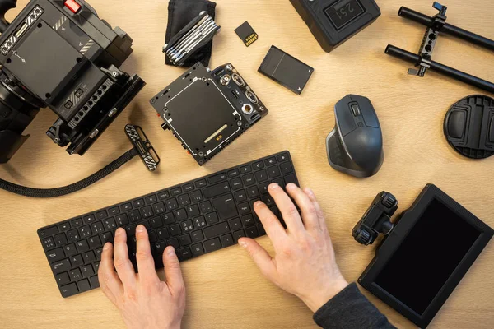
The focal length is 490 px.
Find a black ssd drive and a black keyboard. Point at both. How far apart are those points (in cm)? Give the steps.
Black ssd drive: at (286, 70), depth ≈ 75.2 cm
Black keyboard: at (169, 220), depth ≈ 73.7 cm
Offset in the image plane ≈ 28.7 cm
Depth offset = 75.2 - 73.7 = 1.5 cm
Total distance = √(offset in the image plane² + depth offset²) = √(28.7² + 1.5²) = 28.7 cm
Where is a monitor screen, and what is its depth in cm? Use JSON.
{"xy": [427, 257], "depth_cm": 72.9}
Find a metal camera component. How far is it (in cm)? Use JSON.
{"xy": [376, 219], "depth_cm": 73.0}
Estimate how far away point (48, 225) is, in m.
0.735
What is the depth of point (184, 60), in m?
0.737
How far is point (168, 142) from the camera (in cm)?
75.6
